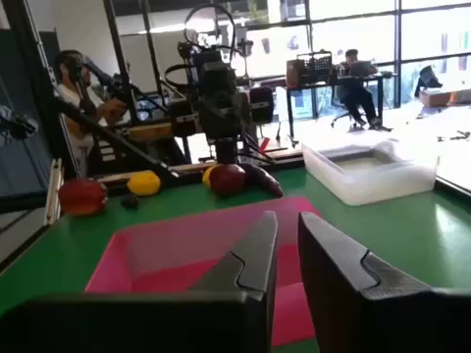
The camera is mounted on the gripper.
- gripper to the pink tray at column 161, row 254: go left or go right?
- left
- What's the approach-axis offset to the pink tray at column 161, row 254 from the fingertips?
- 26.4 centimetres
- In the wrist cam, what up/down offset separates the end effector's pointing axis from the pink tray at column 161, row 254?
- down by 19.0 centimetres
